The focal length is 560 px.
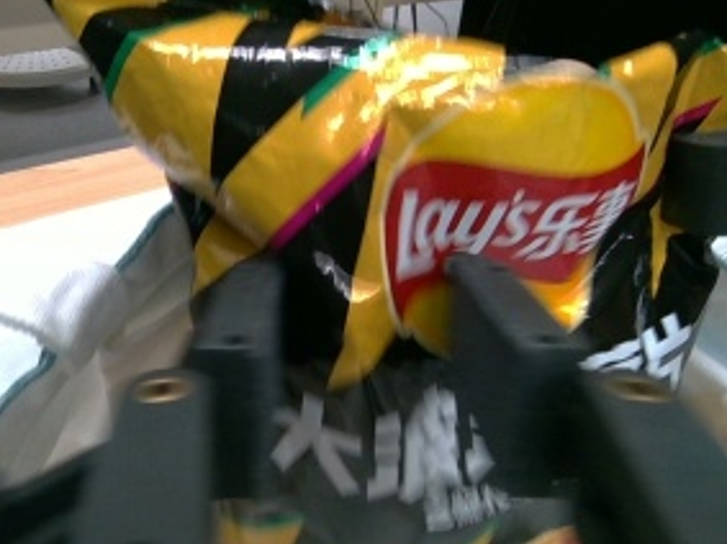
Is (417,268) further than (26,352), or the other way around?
(26,352)

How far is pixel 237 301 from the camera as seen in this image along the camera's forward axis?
0.269ft

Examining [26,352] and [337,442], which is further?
[26,352]

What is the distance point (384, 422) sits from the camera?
11.8 cm

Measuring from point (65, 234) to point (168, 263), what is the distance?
0.22 meters

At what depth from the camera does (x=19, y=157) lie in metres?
1.39

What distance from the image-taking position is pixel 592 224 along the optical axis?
0.420 feet

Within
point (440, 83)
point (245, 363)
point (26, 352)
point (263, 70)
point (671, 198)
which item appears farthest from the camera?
point (26, 352)

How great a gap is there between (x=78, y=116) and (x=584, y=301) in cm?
176.7

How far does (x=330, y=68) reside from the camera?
101 millimetres

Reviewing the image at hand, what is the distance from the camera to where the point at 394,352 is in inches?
4.12

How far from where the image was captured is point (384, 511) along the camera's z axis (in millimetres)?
138

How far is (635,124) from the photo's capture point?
12.6 cm

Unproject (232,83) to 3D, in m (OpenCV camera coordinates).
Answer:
(-0.021, -0.031, 0.089)

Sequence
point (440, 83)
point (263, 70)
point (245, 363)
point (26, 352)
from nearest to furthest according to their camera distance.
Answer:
point (245, 363) < point (263, 70) < point (440, 83) < point (26, 352)

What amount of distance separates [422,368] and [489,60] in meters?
0.07

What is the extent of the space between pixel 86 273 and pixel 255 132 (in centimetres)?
6.4

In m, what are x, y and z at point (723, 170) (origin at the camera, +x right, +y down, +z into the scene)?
(0.075, -0.021, 0.125)

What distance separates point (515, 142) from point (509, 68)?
16mm

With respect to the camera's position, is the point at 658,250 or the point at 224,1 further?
the point at 658,250

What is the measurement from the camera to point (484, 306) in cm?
8.5

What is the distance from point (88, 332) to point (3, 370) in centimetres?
16.4

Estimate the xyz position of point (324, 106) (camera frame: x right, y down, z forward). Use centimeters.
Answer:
(-0.7, -2.9, 9.8)
